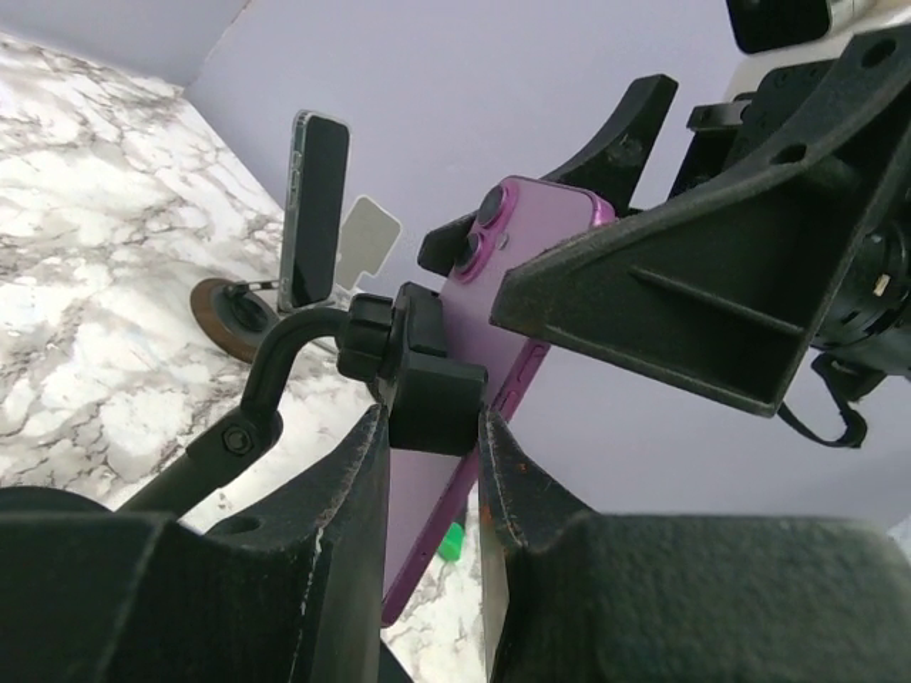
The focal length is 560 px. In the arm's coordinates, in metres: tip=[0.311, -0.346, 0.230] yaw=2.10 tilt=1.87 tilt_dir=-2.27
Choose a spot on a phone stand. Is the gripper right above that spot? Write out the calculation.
Phone stand: at (306, 335)
Spot straight below the gripper: (435, 419)
Error right in the picture ≈ -0.035 m
Error up in the picture ≈ 0.039 m
Picture right, in the arm's axes = (cos(yaw), sin(yaw)) = (cos(2.10), sin(2.10)) = (-0.505, 0.863)
Picture up, in the arm's axes = (-sin(yaw), cos(yaw)) = (-0.863, -0.505)
Move = error right × picture right + error up × picture up = -0.035 × (-0.505, 0.863) + 0.039 × (-0.863, -0.505) = (-0.016, -0.050) m
New position = tip + move = (0.311, -0.346) + (-0.016, -0.050) = (0.295, -0.396) m
Length of the move = √((-0.016)² + (-0.050)²) = 0.052 m
Lined up (within 0.02 m)? 0.052 ≥ 0.02, so no
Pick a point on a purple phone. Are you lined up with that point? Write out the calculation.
Purple phone: at (548, 221)
Spot straight below the gripper: (435, 419)
Error right in the picture ≈ -0.010 m (as if seen from straight overhead; perspective puts the point's pixel right of the landing spot)
Error up in the picture ≈ 0.034 m
Picture right, in the arm's axes = (cos(yaw), sin(yaw)) = (cos(2.10), sin(2.10)) = (-0.505, 0.863)
Picture up, in the arm's axes = (-sin(yaw), cos(yaw)) = (-0.863, -0.505)
Move = error right × picture right + error up × picture up = -0.010 × (-0.505, 0.863) + 0.034 × (-0.863, -0.505) = (-0.024, -0.026) m
New position = tip + move = (0.311, -0.346) + (-0.024, -0.026) = (0.287, -0.372) m
Length of the move = √((-0.024)² + (-0.026)²) = 0.035 m
Lined up (within 0.02 m)? 0.035 ≥ 0.02, so no
